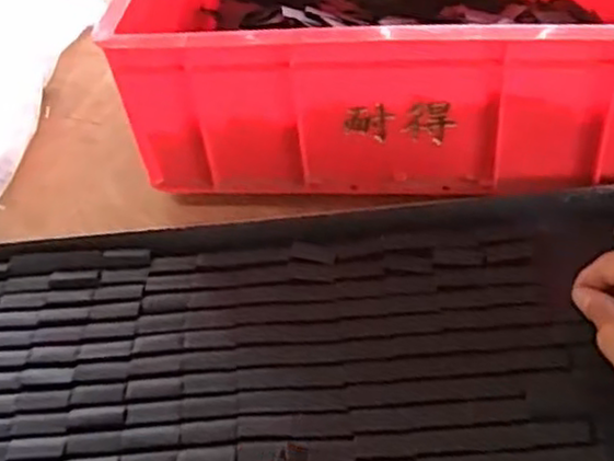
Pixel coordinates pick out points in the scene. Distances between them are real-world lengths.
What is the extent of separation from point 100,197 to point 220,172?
11.3 centimetres

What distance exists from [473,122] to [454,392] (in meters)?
0.18

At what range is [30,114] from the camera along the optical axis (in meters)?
0.68

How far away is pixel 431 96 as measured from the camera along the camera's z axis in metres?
0.52

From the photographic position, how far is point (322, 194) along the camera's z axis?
0.59 meters

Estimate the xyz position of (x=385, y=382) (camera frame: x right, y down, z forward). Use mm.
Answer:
(47, 88, 475)

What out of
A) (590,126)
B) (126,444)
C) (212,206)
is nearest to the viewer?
(126,444)

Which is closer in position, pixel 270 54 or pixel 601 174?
pixel 270 54

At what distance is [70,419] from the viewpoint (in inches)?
18.82

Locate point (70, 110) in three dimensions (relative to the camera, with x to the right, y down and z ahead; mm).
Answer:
(-215, -111, 702)

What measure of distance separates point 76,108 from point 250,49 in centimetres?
27.1

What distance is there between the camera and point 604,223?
1.728 feet

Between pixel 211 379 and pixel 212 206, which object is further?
pixel 212 206

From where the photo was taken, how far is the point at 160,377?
19.34 inches

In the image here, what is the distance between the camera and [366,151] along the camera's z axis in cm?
55.7

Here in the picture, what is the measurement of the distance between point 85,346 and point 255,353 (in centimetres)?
11.1

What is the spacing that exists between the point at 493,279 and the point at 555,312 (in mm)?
44

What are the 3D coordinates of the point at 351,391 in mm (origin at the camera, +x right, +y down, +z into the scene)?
(27, 92, 473)

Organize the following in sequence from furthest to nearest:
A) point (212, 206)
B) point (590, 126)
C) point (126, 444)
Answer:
point (212, 206) → point (590, 126) → point (126, 444)

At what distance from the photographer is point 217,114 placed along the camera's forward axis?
1.774ft

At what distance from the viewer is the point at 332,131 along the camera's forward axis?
1.784ft

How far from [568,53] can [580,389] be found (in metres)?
0.20

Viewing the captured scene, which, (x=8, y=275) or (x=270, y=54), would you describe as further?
(x=8, y=275)
